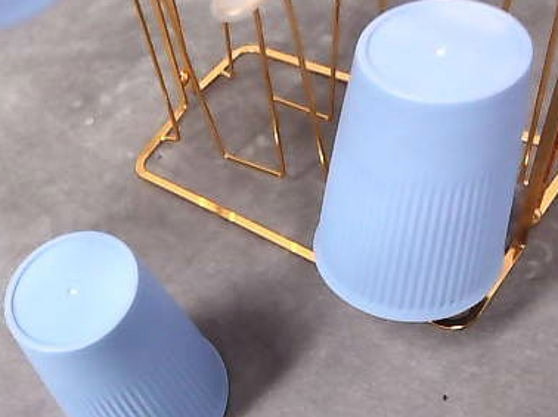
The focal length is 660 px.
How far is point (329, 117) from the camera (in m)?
0.412
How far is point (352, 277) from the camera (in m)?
0.285
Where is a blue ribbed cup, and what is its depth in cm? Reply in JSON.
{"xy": [123, 360], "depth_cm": 25.7}
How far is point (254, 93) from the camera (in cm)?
44.3
